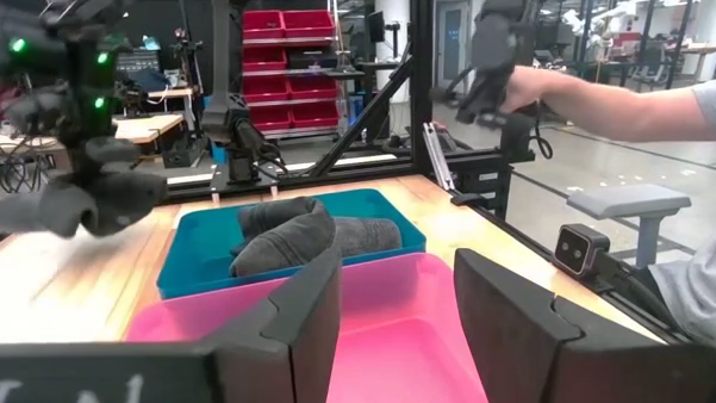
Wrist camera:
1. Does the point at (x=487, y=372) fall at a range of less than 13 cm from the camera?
Yep.
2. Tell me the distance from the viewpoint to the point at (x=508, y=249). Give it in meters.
Around 0.51 m.
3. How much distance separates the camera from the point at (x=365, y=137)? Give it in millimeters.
Around 902 mm.
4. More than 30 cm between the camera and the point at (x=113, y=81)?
Yep.
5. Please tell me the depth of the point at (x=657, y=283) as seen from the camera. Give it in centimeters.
Around 40 cm.
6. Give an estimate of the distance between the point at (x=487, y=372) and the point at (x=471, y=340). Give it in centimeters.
Around 1 cm.
